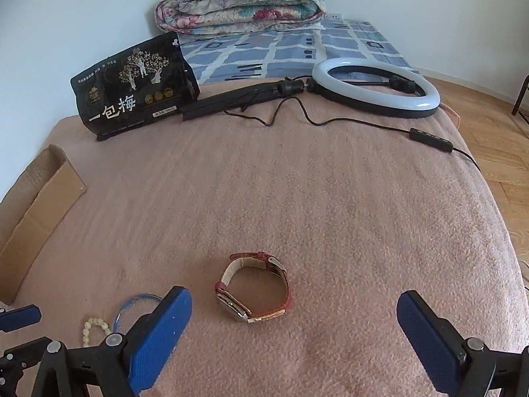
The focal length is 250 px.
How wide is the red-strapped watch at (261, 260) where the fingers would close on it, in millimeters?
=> 58 mm
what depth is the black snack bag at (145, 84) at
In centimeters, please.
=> 32.8 cm
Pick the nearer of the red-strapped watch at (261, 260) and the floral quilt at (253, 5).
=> the red-strapped watch
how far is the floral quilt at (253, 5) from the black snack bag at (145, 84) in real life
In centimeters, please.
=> 75.3 cm
